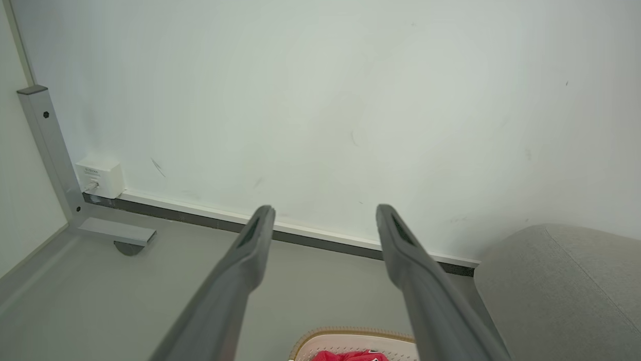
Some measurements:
Give the depth of the spot at x=103, y=20 relative to the camera.
Answer:
19.4 in.
Pick the farther one: the spot at x=567, y=95 or the spot at x=84, y=345.
Answer:
The spot at x=567, y=95.
From the camera, how far is the spot at x=565, y=263?
Answer:
18.3 in.
Which is nearer in depth, the spot at x=326, y=291 or the spot at x=421, y=109?
Answer:
The spot at x=421, y=109.
Find the depth of the spot at x=459, y=152.
Answer:
23.9 in.
What distance separates the spot at x=326, y=291 from the spot at x=103, y=20?
Answer:
30.9 in.
How far is the spot at x=565, y=263 away from the spot at x=459, y=152?
Answer:
12.0 in.
